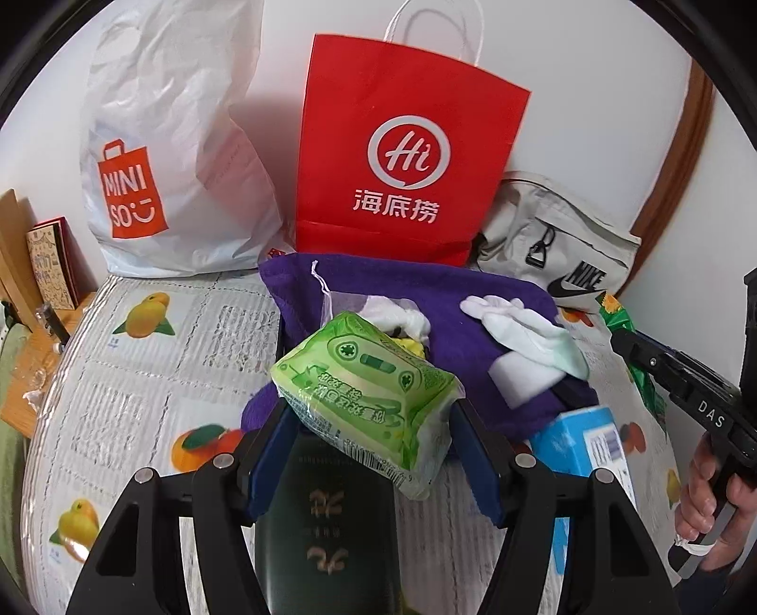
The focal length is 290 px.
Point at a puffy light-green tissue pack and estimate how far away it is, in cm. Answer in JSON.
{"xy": [374, 400], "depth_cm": 10.2}
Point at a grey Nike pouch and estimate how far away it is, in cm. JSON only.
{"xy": [545, 238], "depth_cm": 34.2}
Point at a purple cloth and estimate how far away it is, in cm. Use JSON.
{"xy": [463, 349], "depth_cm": 30.6}
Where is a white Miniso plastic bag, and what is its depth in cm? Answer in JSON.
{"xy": [180, 197], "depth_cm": 19.3}
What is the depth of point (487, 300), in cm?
34.2
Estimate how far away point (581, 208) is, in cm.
31.3
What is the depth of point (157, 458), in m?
0.17
